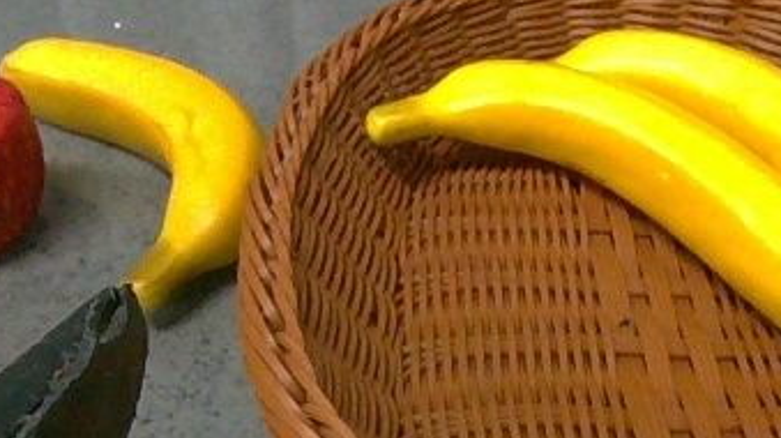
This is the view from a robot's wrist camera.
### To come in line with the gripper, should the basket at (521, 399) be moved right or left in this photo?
left

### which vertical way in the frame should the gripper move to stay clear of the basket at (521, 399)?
up

